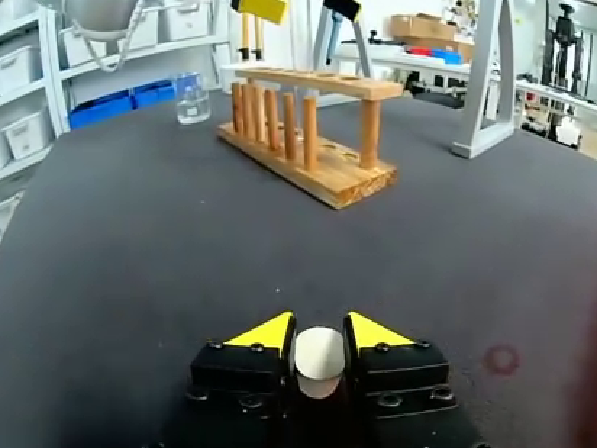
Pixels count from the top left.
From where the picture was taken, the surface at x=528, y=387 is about 8.9 cm away.
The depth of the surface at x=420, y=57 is 181.6 cm.
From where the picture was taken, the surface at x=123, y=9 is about 28.0 cm away.
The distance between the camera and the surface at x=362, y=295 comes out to 15.1 cm.
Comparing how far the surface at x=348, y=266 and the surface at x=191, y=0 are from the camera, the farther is the surface at x=191, y=0.
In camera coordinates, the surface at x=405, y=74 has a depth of 303.7 cm.
